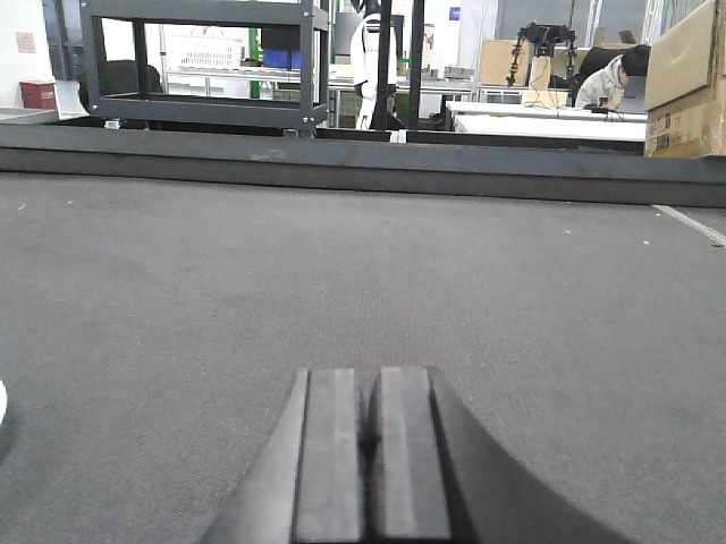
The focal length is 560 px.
quick check: the spot at (x=109, y=288) or the spot at (x=180, y=116) closer to cam?

spot at (x=109, y=288)

Is the spot at (x=311, y=351) located more distant from the camera compared to the spot at (x=241, y=523)? (Y/N)

Y

the depth at the spot at (x=124, y=379) (millimetres)? Just the number.

422

Estimate the camera's range to the spot at (x=216, y=124). Answer in millimetres. Just the number.

1582

What's the range from the camera to the spot at (x=216, y=383) (millimetres)? Just the number.

422

